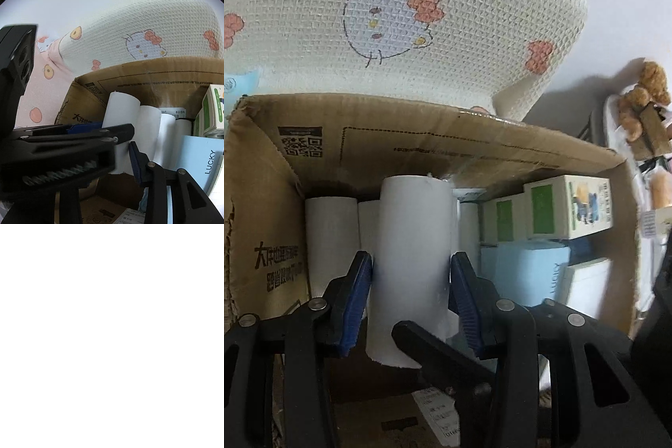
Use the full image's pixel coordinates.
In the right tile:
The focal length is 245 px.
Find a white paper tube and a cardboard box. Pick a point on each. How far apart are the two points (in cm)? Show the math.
White paper tube: pixel (415, 262), depth ≈ 10.7 cm
Cardboard box: pixel (260, 218), depth ≈ 9.7 cm
Difference across the image ≈ 7.5 cm
Depth difference = 10.7 − 9.7 = 1.0 cm
Straight-line distance = √(difference across the image² + depth difference²) = √(7.5² + 1.0²) = 7.6 cm
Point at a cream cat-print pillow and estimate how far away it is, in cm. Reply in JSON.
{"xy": [355, 11], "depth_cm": 19.8}
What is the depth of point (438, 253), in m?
0.111
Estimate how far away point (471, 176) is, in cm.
17.8
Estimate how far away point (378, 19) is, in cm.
21.5
